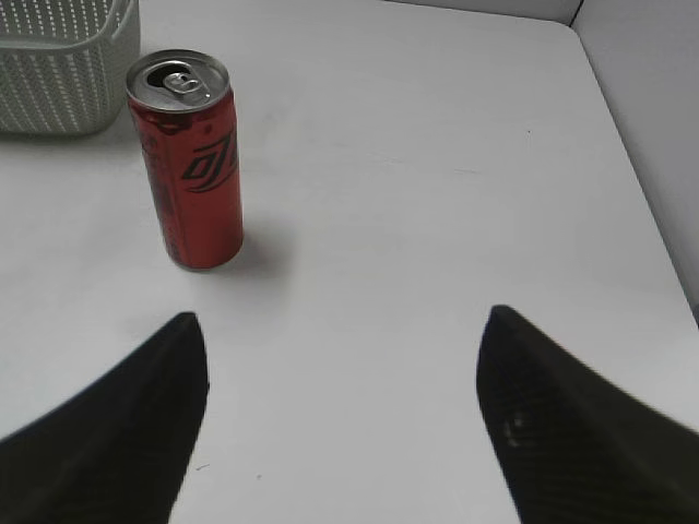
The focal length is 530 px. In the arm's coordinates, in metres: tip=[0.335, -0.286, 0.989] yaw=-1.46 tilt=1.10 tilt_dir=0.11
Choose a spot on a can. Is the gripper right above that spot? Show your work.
Can: at (178, 87)
Spot straight below the gripper: below the image
Offset right in the image ~ -0.083 m
Offset up in the image ~ 0.184 m
Image right, in the arm's axes = (cos(yaw), sin(yaw)) = (cos(-1.46), sin(-1.46)) = (0.111, -0.994)
Image up, in the arm's axes = (-sin(yaw), cos(yaw)) = (0.994, 0.111)
Move = offset right * image right + offset up * image up = -0.083 * (0.111, -0.994) + 0.184 * (0.994, 0.111) = (0.174, 0.103) m
Goal = tip + move = (0.335, -0.286) + (0.174, 0.103) = (0.509, -0.183) m
Length of the move = sqrt(0.174**2 + 0.103**2) = 0.202 m
Lined up (within 0.02 m)? 0.202 >= 0.02, so no
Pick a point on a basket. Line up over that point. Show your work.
Basket: at (69, 51)
Spot straight below the gripper: below the image
Offset right in the image ~ -0.181 m
Offset up in the image ~ 0.279 m
Image right, in the arm's axes = (cos(yaw), sin(yaw)) = (cos(-1.46), sin(-1.46)) = (0.111, -0.994)
Image up, in the arm's axes = (-sin(yaw), cos(yaw)) = (0.994, 0.111)
Move = offset right * image right + offset up * image up = -0.181 * (0.111, -0.994) + 0.279 * (0.994, 0.111) = (0.257, 0.211) m
Goal = tip + move = (0.335, -0.286) + (0.257, 0.211) = (0.592, -0.075) m
Length of the move = sqrt(0.257**2 + 0.211**2) = 0.333 m
Lined up to begin with (within 0.02 m)? 0.333 >= 0.02, so no
